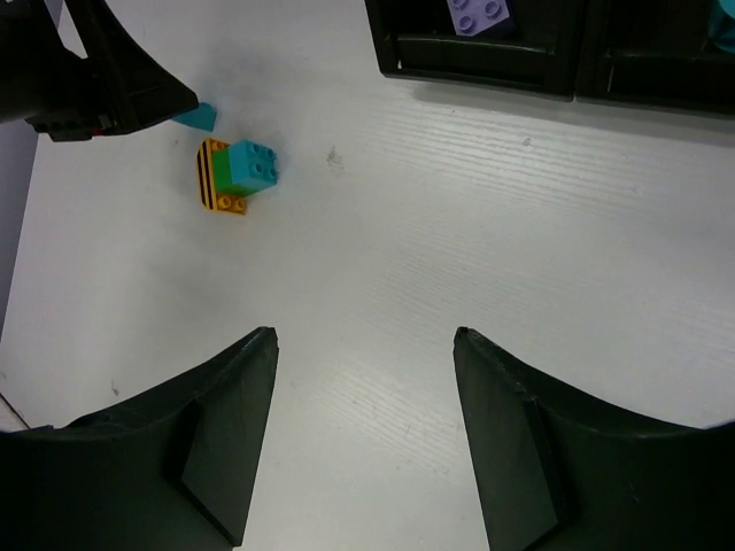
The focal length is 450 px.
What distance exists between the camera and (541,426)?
0.074 m

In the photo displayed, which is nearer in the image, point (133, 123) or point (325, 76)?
point (133, 123)

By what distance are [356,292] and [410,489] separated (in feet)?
0.459

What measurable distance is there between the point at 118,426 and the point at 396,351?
25.2 centimetres

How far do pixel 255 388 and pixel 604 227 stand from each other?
21.2 centimetres

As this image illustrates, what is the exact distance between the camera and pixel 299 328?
35.7cm

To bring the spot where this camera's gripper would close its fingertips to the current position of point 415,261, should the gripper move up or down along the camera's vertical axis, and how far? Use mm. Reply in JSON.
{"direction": "up", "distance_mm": 29}

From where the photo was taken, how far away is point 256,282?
38.2 cm

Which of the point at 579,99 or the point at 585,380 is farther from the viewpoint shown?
the point at 585,380

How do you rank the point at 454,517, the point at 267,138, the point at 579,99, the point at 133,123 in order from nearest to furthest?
the point at 579,99 < the point at 454,517 < the point at 133,123 < the point at 267,138

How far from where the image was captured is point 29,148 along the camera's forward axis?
0.611 m

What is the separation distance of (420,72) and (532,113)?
0.234ft

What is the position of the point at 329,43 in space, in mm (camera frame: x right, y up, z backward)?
(-27, 179, -348)

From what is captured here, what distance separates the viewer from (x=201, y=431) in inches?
3.37

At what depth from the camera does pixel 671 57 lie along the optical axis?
195 mm

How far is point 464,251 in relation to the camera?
11.37 inches

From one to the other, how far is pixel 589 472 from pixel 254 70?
1.335 ft

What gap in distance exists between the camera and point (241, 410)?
111mm

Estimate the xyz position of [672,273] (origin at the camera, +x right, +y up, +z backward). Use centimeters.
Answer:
(16.0, 0.0, -23.1)

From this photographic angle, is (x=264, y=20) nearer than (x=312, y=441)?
No

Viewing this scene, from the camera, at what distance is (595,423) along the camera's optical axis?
0.229 ft

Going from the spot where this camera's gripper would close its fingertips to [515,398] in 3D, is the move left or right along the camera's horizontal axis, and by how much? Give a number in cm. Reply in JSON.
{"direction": "right", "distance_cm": 2.9}

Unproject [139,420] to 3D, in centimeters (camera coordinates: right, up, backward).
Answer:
(-3.7, -2.4, -7.4)

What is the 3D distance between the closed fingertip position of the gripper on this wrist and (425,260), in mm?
162

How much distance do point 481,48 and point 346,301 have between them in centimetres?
18.6

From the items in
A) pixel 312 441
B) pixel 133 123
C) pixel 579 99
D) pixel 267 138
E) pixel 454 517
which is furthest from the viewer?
pixel 267 138

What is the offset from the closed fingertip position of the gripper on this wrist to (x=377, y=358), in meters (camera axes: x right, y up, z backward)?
(0.010, -0.039, -0.171)
